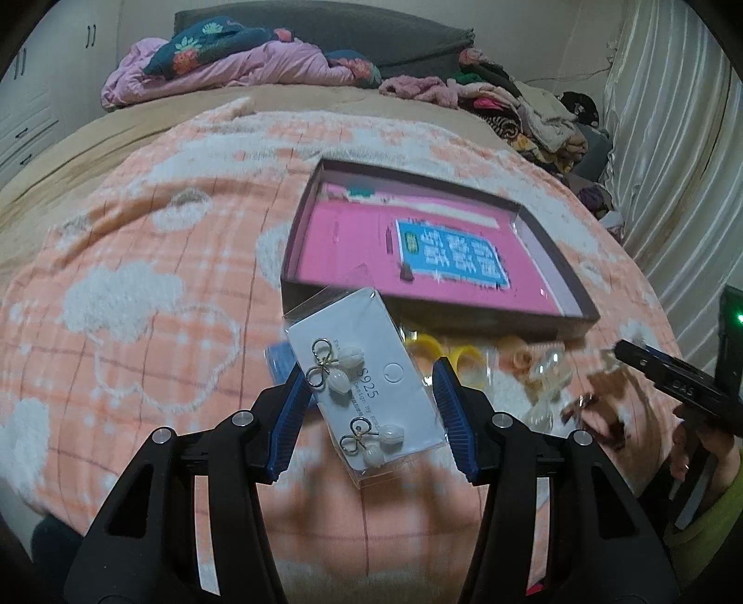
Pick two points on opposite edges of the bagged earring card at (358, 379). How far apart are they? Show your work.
True size ≈ 3.7 cm
Edge pixels: (317, 401), (408, 354)
Size in the image = √((408 − 317)² + (401 − 354)²) = 102 px
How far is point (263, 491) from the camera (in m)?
0.13
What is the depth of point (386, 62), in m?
1.45
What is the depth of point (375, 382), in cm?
9.7
